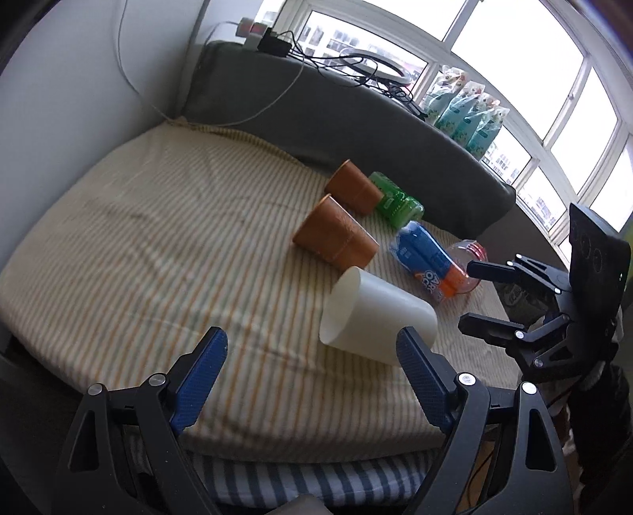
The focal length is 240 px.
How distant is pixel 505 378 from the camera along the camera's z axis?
277 mm

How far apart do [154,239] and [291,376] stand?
196mm

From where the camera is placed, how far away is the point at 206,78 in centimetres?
37.4

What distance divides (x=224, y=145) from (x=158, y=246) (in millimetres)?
271

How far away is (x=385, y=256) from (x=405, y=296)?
166mm

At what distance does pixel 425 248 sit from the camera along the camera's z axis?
1.045 ft

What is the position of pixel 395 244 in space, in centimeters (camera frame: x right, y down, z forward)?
(12.3, -2.9, 34.7)

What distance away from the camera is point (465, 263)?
333 mm

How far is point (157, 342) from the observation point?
0.526 feet

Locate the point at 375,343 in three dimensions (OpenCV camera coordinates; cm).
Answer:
(5.2, 6.5, 18.7)

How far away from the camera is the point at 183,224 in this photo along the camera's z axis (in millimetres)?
248

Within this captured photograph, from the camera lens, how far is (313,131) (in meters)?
0.449

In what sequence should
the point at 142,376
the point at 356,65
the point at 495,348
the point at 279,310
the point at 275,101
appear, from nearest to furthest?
the point at 142,376 < the point at 279,310 < the point at 495,348 < the point at 275,101 < the point at 356,65

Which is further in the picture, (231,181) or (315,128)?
(315,128)

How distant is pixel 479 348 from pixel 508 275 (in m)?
0.190

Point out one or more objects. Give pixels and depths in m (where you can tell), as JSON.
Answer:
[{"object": "white cup", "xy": [378, 317], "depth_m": 0.184}, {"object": "green can", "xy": [396, 200], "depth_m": 0.402}, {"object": "red-rimmed clear container", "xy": [469, 258]}, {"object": "blue packet", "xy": [425, 262], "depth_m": 0.317}, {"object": "striped cushion", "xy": [158, 246], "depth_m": 0.217}, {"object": "smaller orange cup", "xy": [354, 192], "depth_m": 0.375}]

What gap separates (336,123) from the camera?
0.433m

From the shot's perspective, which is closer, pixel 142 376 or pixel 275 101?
pixel 142 376
